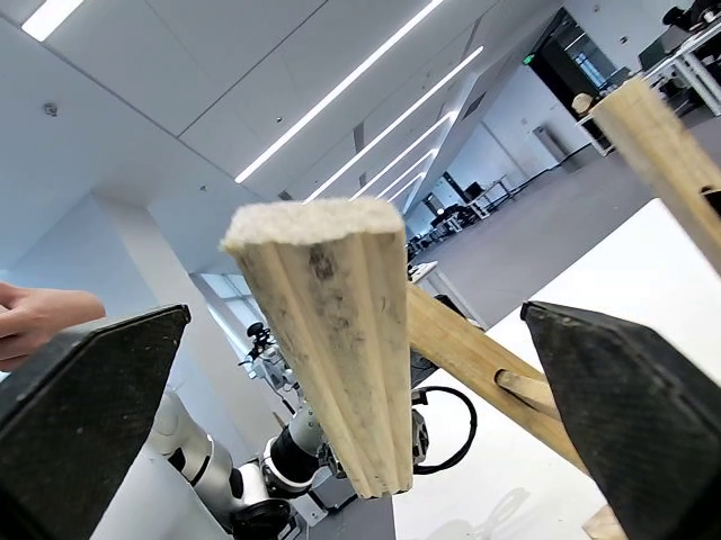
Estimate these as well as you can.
Estimate the true distance between the spot at pixel (551,505) and the spot at pixel (589,453).
1) 1136 mm
2) 566 mm
3) 140 mm
4) 282 mm
4
Which has more distance from the camera: the spot at pixel (589,453) or the spot at pixel (551,505)?
1) the spot at pixel (589,453)
2) the spot at pixel (551,505)
2
Which is closer to the camera if you compare the spot at pixel (687,309) and the spot at pixel (641,334)?
1) the spot at pixel (641,334)
2) the spot at pixel (687,309)
1
quick q: the spot at pixel (569,428) under 58 mm from the cam?
1) Yes
2) No
2
How far is the spot at pixel (642,457) from where the picture was taken?
1) 55 mm
2) 106 mm
1
How far back from the lens is the spot at pixel (664,358)?
1) 55 mm
2) 94 mm
3) 32 mm
1
dist the spot at pixel (641,334) to the spot at pixel (569,428)?
1) 28 mm
2) 56 mm
1
